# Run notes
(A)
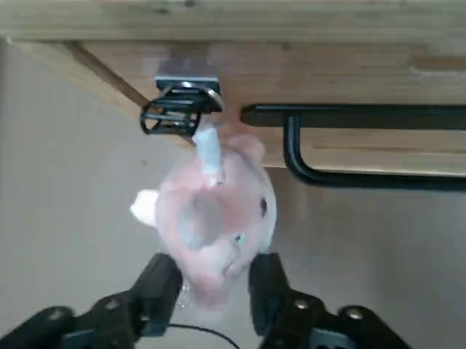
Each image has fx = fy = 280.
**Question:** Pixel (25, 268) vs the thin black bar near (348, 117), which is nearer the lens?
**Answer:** Pretty sure it's the thin black bar near (348, 117).

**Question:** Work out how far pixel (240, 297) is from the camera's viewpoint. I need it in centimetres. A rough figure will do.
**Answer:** 37 cm from the camera.

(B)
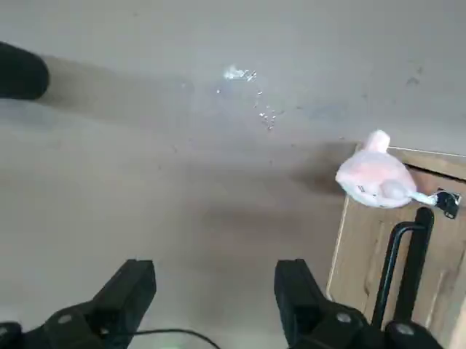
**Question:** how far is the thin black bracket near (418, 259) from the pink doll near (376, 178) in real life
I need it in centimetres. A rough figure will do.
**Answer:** Estimated: 11 cm.

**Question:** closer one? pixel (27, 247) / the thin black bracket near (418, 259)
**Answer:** That would be the thin black bracket near (418, 259).

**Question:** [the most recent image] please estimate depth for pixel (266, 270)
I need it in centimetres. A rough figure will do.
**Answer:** About 62 cm from the camera.

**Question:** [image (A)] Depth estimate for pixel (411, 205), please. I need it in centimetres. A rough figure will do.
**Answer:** Somewhere near 36 cm.

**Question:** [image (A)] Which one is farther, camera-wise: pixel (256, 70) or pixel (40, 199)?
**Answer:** Pixel (40, 199), by depth.

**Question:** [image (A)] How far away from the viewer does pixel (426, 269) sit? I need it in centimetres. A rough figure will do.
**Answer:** It's about 35 cm away.

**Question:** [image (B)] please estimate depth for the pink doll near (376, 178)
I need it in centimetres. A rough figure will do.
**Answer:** The camera is 33 cm from the pink doll near (376, 178).

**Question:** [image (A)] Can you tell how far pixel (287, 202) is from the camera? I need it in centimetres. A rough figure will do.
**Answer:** It's about 37 cm away.

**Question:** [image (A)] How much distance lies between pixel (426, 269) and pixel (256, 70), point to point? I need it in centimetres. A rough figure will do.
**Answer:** approx 39 cm

